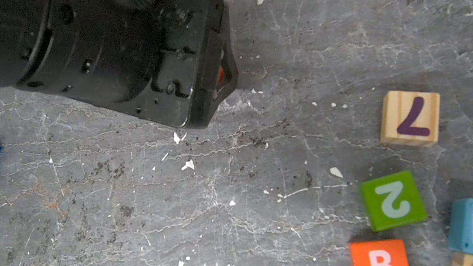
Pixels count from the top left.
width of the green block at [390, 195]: 3.2 cm.
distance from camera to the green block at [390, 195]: 18.8 cm.
